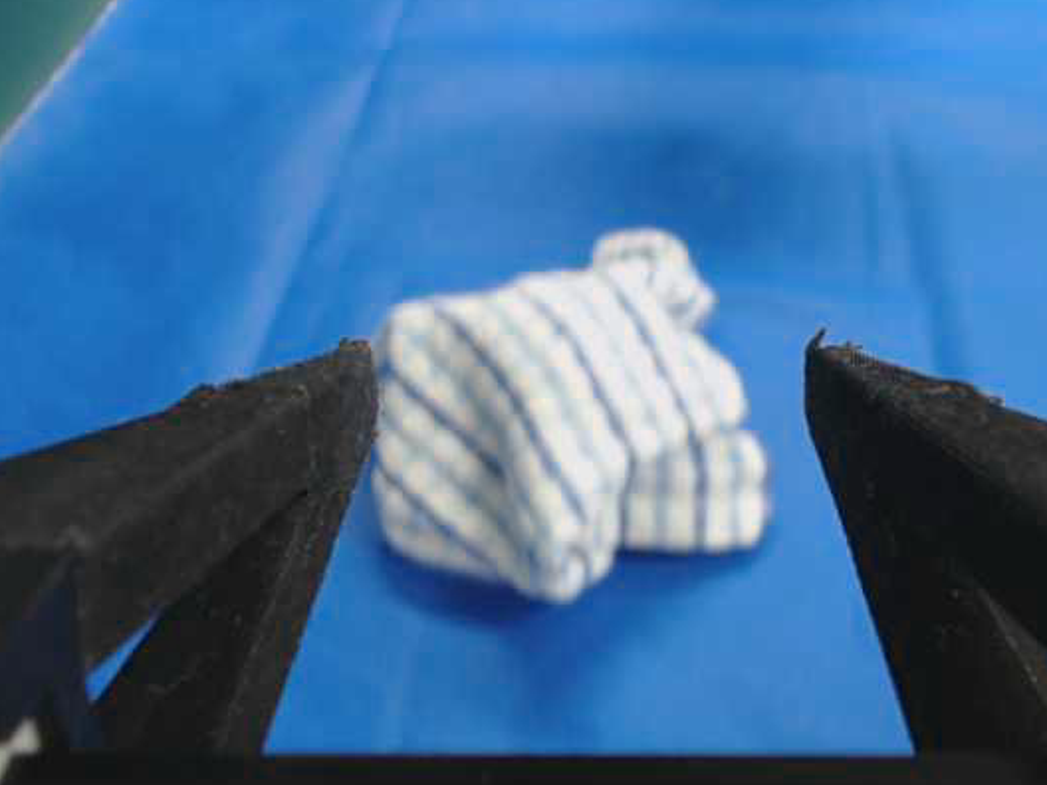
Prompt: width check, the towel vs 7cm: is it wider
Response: yes

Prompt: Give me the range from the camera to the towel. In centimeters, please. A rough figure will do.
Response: 43cm

